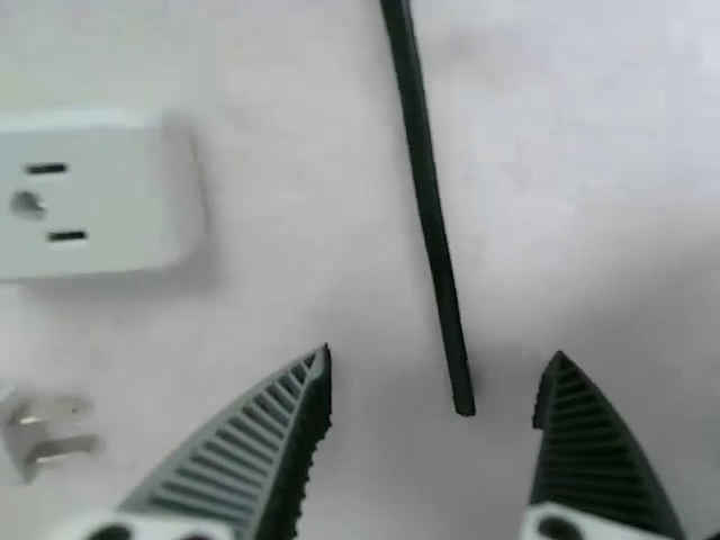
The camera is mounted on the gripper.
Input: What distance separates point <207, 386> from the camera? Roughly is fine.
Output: roughly 121 mm
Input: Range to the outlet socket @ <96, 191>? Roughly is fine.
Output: roughly 96 mm
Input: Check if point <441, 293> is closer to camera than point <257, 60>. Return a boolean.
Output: false
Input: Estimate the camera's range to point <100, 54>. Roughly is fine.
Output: roughly 87 mm
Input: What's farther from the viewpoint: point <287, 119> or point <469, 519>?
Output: point <469, 519>
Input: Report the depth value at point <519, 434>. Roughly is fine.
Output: roughly 126 mm
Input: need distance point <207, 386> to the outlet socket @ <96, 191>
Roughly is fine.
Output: roughly 51 mm
